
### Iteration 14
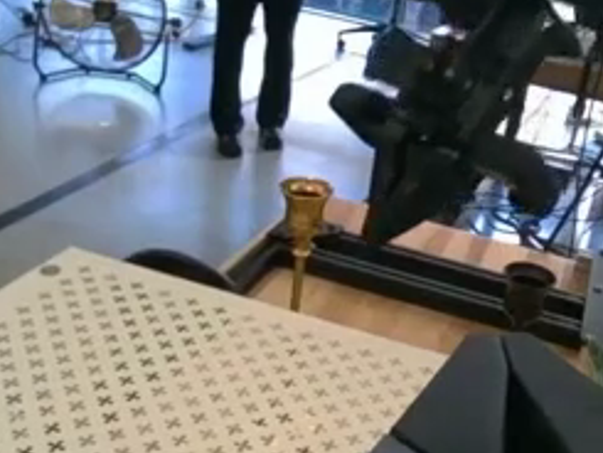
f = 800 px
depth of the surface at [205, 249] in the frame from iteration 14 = 2.6 m.

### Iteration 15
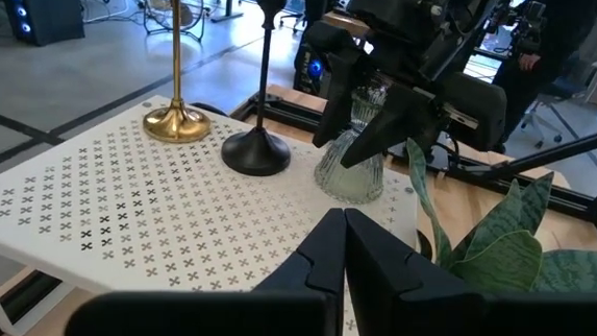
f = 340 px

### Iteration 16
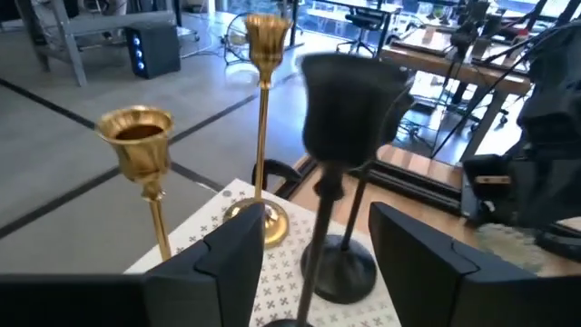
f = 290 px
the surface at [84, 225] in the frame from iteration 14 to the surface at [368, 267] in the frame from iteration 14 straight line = 2.0 m.
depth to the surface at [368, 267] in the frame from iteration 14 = 0.8 m.
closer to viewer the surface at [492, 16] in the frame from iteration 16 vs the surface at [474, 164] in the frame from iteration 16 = The surface at [474, 164] in the frame from iteration 16.
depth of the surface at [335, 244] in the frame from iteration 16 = 0.3 m.
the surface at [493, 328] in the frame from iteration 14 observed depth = 0.7 m.
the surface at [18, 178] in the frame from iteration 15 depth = 0.3 m.
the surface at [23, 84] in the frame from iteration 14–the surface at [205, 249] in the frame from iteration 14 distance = 1.6 m.
